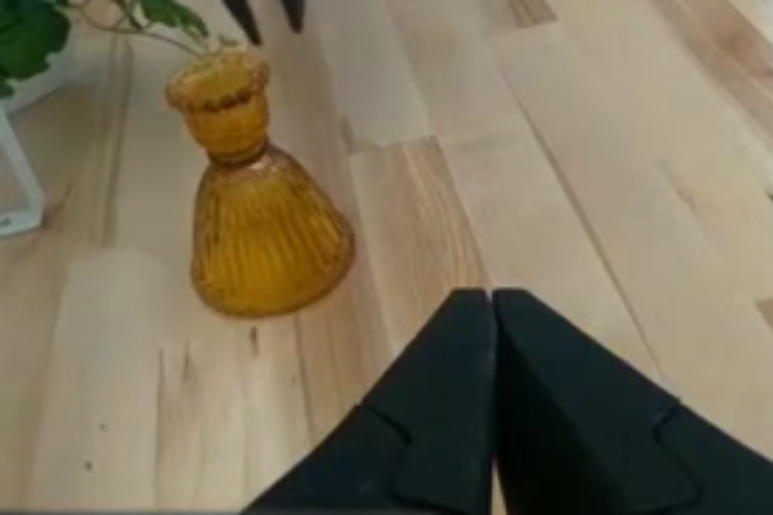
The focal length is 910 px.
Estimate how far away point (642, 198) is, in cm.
39.4
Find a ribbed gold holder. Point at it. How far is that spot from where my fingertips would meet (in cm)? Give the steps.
Where the fingertips would meet: at (495, 338), depth ≈ 11.0 cm
Ribbed gold holder: at (271, 226), depth ≈ 36.6 cm
Forward = object depth − fingertip depth = 36.6 − 11.0 = 25.6 cm
Right of the fingertips ≈ -6.6 cm
Down from the fingertips ≈ 0.0 cm
Total distance = √(forward² + right² + down²) = √(25.6² + (-6.6)² + 0.0²) = 26.4 cm
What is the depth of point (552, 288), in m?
0.36
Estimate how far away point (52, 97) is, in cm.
54.2
